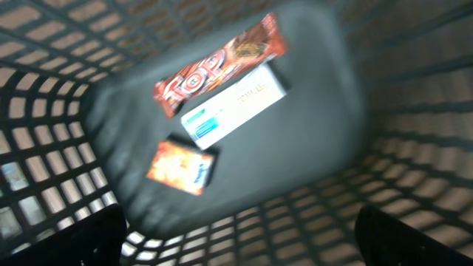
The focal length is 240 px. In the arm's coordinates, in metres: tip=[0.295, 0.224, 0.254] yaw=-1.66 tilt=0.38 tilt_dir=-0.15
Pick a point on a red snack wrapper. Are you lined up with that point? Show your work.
Red snack wrapper: pixel (259, 45)
Spot straight below the gripper: (232, 144)
Offset right in the image ≈ 0.032 m
Offset up in the image ≈ 0.128 m
Image right, in the arm's axes = (cos(yaw), sin(yaw)) = (cos(-1.66), sin(-1.66)) = (-0.089, -0.996)
Image up, in the arm's axes = (-sin(yaw), cos(yaw)) = (0.996, -0.089)
Move = offset right * image right + offset up * image up = 0.032 * (-0.089, -0.996) + 0.128 * (0.996, -0.089) = (0.125, -0.043) m
Target = tip + move = (0.295, 0.224) + (0.125, -0.043) = (0.420, 0.181) m
Length of the move = sqrt(0.125^2 + (-0.043)^2) = 0.132 m
Lined up (within 0.02 m)? 0.132 >= 0.02, so no
